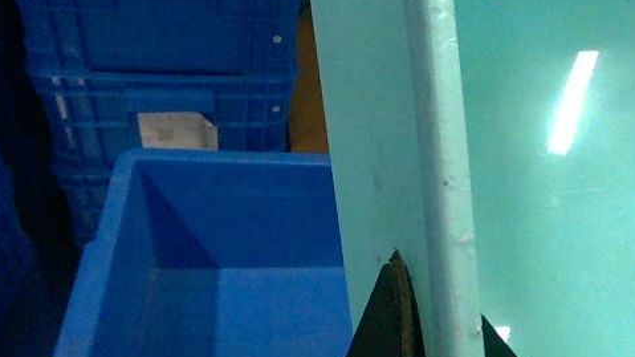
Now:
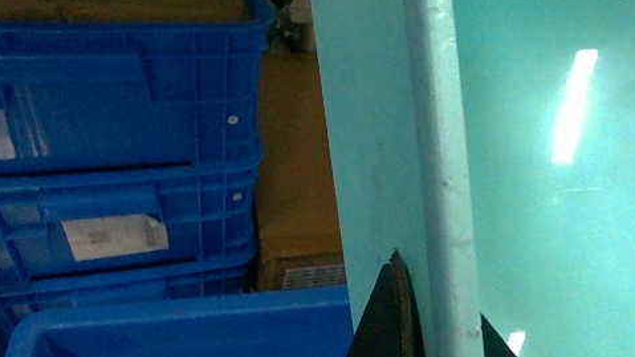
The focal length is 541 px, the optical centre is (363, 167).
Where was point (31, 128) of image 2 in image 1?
[126, 30]
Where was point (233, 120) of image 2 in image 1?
[278, 39]
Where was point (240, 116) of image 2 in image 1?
[283, 35]
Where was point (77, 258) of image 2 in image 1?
[147, 150]
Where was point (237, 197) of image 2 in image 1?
[276, 109]
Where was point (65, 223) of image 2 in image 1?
[141, 117]
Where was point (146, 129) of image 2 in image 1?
[211, 39]
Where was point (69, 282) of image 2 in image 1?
hidden
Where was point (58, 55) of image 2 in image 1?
out of view
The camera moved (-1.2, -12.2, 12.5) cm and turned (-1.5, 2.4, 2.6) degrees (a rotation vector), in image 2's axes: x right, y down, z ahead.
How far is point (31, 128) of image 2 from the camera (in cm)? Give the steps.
Match in image 1: (126, 30)
Lens distortion: small
With the camera's turn undone = (126, 30) rotated by (1.5, -2.4, -2.6) degrees = (90, 24)
Disparity in y = 24 - 128 = -104 px
Pixels from centre = 24 - 167 = -143 px
Depth = (focal length * move down - pixels from centre * move ahead) / disparity = (541 * (-12.2) - (-143) * 12.5) / (-104) = (-6600.2 - (-1787.5)) / (-104) = -4812.7 / (-104) = 46.3 cm
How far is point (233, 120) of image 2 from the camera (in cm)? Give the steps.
Match in image 1: (278, 39)
Lens distortion: small
With the camera's turn undone = (278, 39) rotated by (1.5, -2.4, -2.6) degrees = (248, 27)
Disparity in y = 27 - 120 = -93 px
Pixels from centre = 27 - 167 = -140 px
Depth = (focal length * move down - pixels from centre * move ahead) / disparity = (541 * (-12.2) - (-140) * 12.5) / (-93) = (-6600.2 - (-1750)) / (-93) = -4850.2 / (-93) = 52.2 cm
